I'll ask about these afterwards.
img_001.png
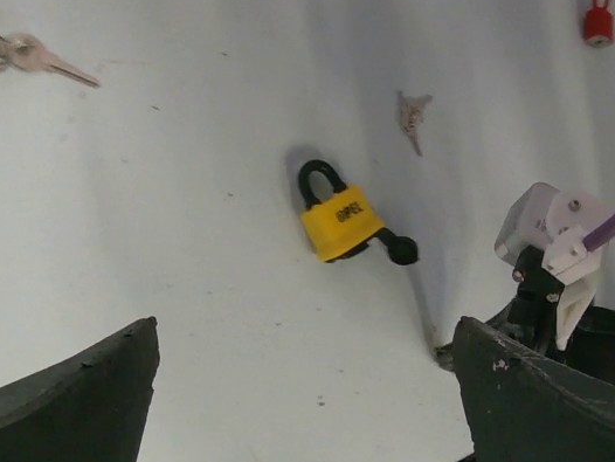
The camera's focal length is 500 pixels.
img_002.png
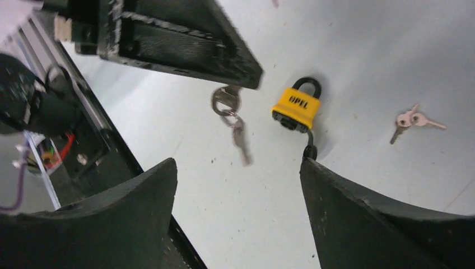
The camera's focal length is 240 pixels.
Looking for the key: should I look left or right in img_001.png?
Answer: left
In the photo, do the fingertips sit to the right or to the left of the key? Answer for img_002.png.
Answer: left
